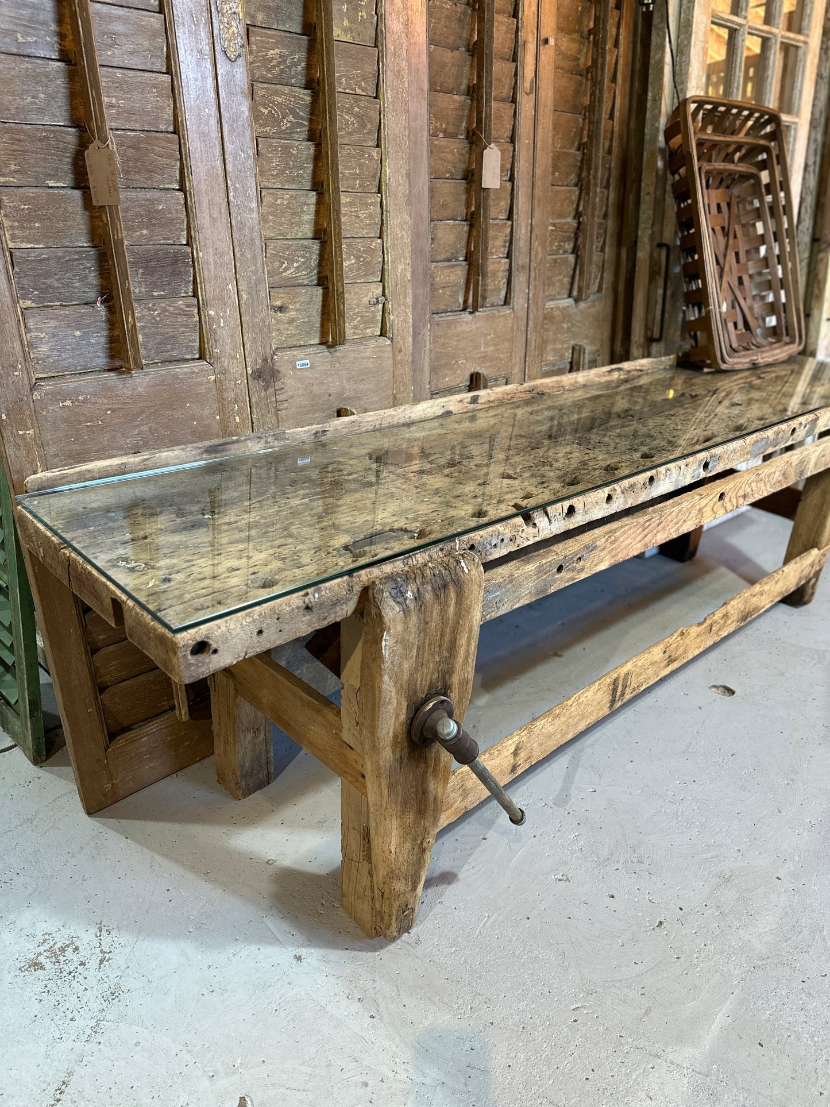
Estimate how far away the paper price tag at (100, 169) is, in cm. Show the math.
Edges: (97, 140), (107, 205)
True size ≈ 15.9 cm
Size in the image = √((107 - 97)² + (205 - 140)²) = 66 px
Focal length ≈ 780 px
Distance = focal length · true size / size in the image = 780 · 15.9 / 66 = 187.9 cm
